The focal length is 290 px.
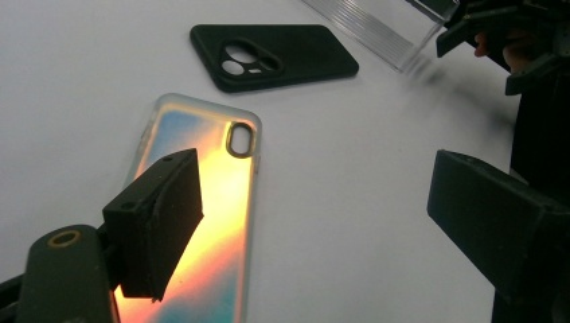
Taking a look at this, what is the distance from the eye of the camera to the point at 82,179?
6.29 inches

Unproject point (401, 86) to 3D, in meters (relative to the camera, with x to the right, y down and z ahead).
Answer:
(0.135, -0.087, 0.338)

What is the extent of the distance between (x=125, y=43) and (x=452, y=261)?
0.993ft

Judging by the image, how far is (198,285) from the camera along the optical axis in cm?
15.1

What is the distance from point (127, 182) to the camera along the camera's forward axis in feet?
0.55

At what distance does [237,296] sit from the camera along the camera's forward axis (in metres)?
0.15

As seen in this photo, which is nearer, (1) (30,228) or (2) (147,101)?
(1) (30,228)

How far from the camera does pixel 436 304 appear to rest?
0.640ft

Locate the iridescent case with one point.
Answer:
(215, 175)

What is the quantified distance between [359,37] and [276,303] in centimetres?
33.0

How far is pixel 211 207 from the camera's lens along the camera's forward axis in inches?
6.96

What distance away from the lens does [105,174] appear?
166 millimetres

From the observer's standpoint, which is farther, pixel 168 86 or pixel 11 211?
pixel 168 86

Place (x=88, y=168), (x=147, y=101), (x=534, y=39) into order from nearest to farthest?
(x=88, y=168) < (x=147, y=101) < (x=534, y=39)

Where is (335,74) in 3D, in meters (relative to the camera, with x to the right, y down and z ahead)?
(0.050, -0.087, 0.293)

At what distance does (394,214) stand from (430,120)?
0.488 feet

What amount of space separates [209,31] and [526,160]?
38.7 cm

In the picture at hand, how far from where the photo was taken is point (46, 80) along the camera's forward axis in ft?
0.61
